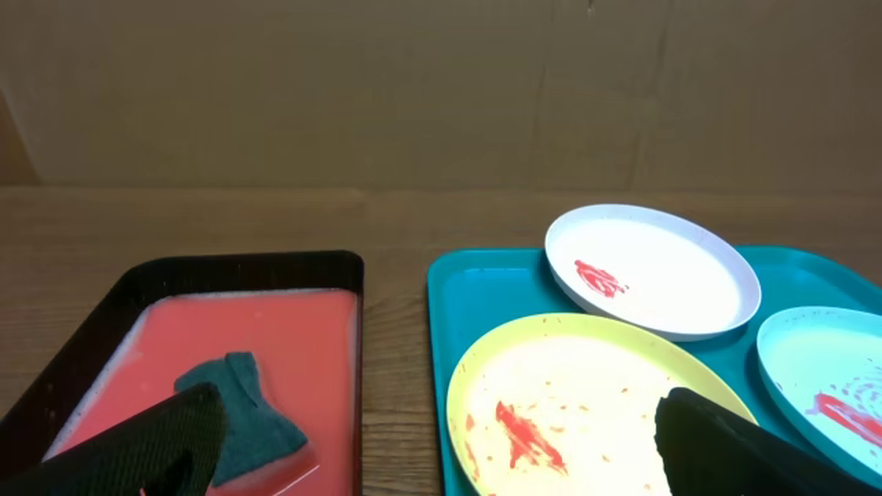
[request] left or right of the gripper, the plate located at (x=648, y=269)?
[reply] Right
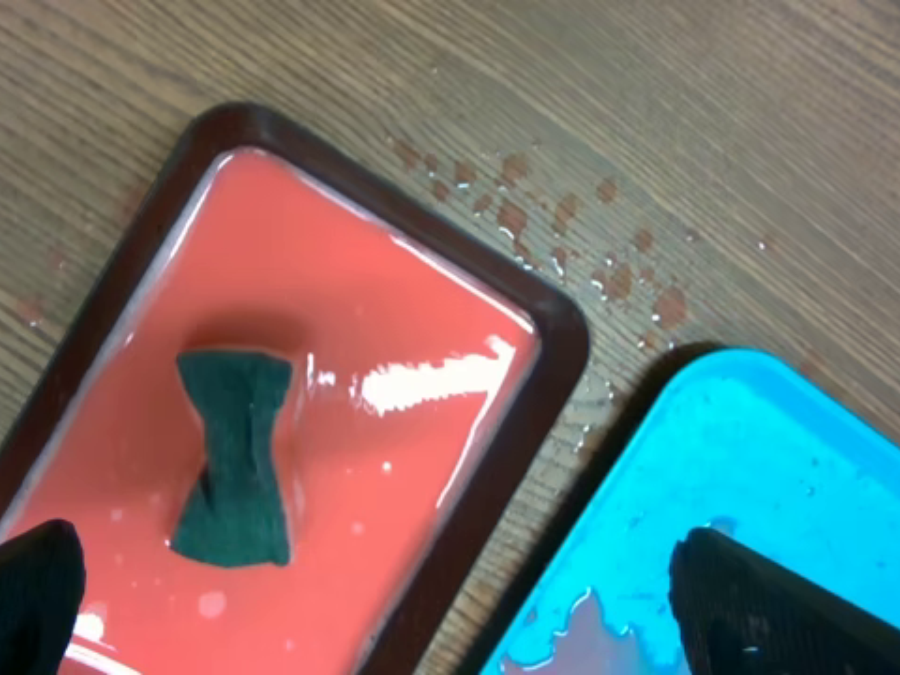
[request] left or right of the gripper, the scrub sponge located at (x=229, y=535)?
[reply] Left
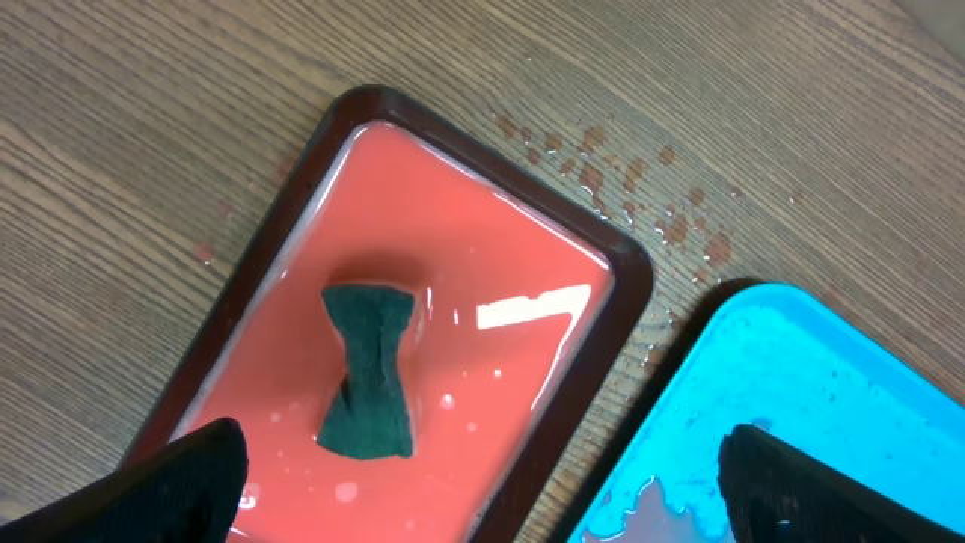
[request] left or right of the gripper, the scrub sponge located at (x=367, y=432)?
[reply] Left
